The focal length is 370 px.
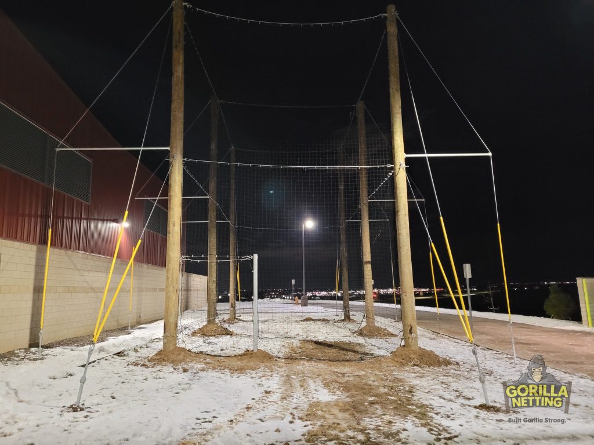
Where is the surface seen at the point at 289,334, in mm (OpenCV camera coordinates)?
(-268, 4142, 13781)

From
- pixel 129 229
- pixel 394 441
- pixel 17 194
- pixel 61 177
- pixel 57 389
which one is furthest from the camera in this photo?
pixel 129 229

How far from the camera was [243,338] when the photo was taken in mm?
12570

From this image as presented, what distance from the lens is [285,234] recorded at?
22.3 meters

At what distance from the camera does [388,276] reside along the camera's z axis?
19.9m

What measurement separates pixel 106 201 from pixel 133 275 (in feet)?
12.5

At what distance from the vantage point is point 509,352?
9688 millimetres

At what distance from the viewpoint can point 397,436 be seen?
4246 mm

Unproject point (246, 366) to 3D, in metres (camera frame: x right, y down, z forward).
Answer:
(-1.06, 3.02, 7.81)

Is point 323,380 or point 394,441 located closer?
point 394,441

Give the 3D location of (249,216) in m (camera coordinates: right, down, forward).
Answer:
(-2.47, -0.32, 19.55)

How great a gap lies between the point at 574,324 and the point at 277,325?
12687 millimetres

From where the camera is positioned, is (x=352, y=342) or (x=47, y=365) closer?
(x=47, y=365)

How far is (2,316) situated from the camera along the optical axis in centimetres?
858

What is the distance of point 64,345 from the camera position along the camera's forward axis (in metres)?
10.5

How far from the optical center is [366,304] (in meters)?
13.7

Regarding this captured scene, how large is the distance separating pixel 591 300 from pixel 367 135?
36.0ft

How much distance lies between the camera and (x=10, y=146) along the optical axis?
8.97 metres

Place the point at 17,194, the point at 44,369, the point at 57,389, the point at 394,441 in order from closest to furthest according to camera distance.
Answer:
the point at 394,441
the point at 57,389
the point at 44,369
the point at 17,194

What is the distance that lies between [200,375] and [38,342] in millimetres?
5776

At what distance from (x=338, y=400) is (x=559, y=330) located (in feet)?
42.9

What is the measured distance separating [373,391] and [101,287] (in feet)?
37.0
